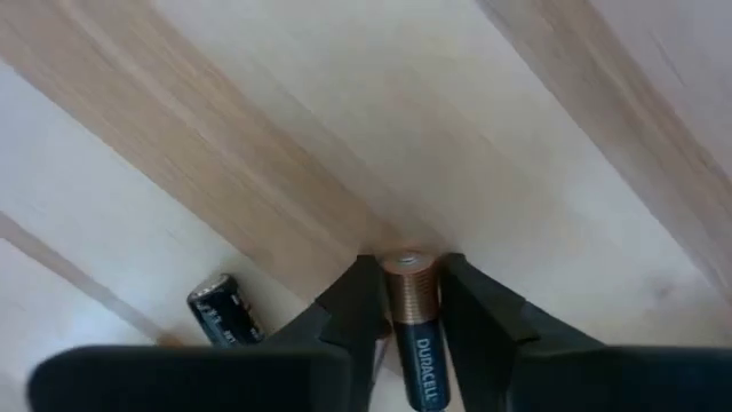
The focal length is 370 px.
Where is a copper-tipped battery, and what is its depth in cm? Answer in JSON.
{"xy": [407, 264], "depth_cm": 9.7}
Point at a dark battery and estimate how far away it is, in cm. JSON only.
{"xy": [222, 310], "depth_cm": 10.0}
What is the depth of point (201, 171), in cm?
9.2
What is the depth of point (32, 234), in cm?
9.6
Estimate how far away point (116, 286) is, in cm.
10.2
